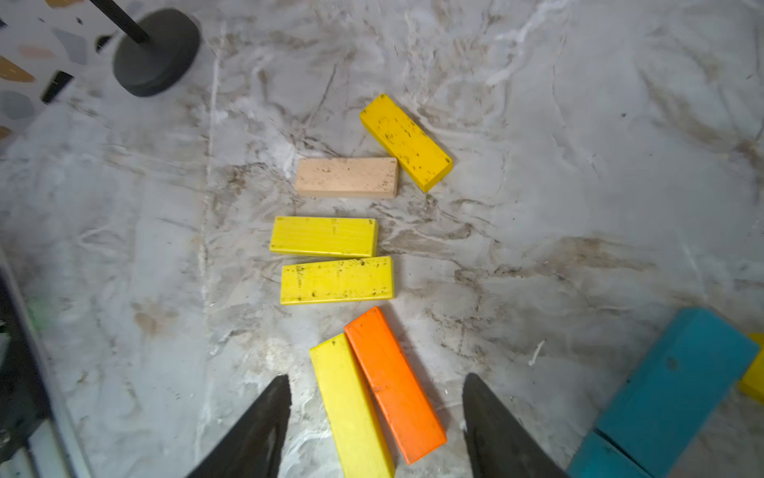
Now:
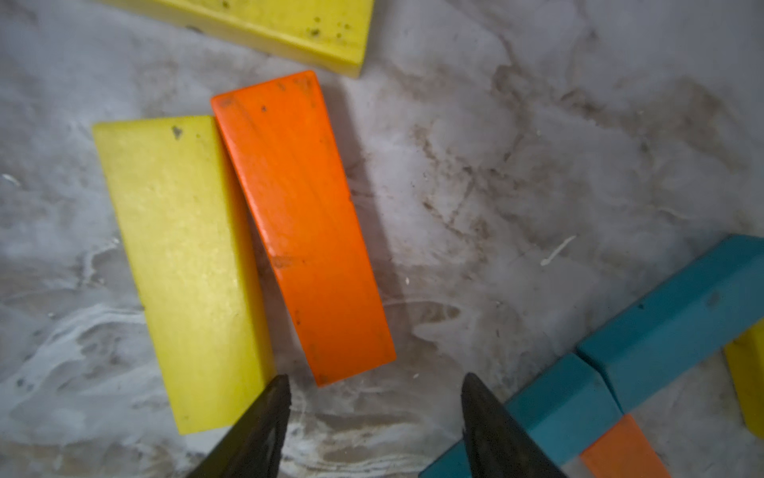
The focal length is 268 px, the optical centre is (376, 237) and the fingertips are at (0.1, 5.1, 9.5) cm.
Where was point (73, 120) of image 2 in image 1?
[299, 346]
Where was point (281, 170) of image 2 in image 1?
[370, 347]
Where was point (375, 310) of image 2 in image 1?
[428, 412]
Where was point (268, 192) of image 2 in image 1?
[368, 358]
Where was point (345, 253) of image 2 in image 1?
[405, 380]
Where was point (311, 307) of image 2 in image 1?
[395, 413]
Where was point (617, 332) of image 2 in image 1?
[614, 405]
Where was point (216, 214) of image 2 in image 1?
[351, 372]
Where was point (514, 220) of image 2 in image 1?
[497, 341]
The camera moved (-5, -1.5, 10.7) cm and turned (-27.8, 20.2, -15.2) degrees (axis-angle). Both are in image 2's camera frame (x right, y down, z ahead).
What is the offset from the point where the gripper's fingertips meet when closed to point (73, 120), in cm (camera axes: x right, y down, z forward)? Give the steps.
Match in image 1: (299, 346)
Lens distortion: small
With the camera's turn undone = (299, 346) rotated by (27.8, -20.2, 15.2) degrees = (175, 177)
Parallax in x = 175 - 73 = 102 px
Pixels from centre = 175 - 376 = -201 px
Depth = (focal length * move right - pixels from centre * move ahead) / parallax = (268 * (-5) - (-201) * 10.7) / 102 = (-1340 - (-2150.7)) / 102 = 810.7 / 102 = 7.9 cm
Right of the camera ~ -9.0 cm
Down from the camera ~ -3.2 cm
Offset = (right, down, depth) - fingertips = (-9.0, -3.2, 7.9) - (0.1, 5.1, 9.5) = (-9.1, -8.3, -1.6) cm
Between the fingers? no
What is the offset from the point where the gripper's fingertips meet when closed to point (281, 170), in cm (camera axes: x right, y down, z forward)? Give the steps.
Match in image 1: (370, 347)
Lens distortion: small, but non-square pixels can throw off triangulation
Depth ~ 7.7 cm
Right of the camera = (x - centre x) * depth / focal length = (281 - 376) * 7.7 / 268 = -2.7 cm
Down from the camera = (y - centre y) * depth / focal length = (170 - 237) * 7.7 / 268 = -1.9 cm
Offset = (right, down, depth) - fingertips = (-2.7, -1.9, 7.7) - (0.1, 5.1, 9.5) = (-2.8, -7.0, -1.8) cm
Between the fingers? no
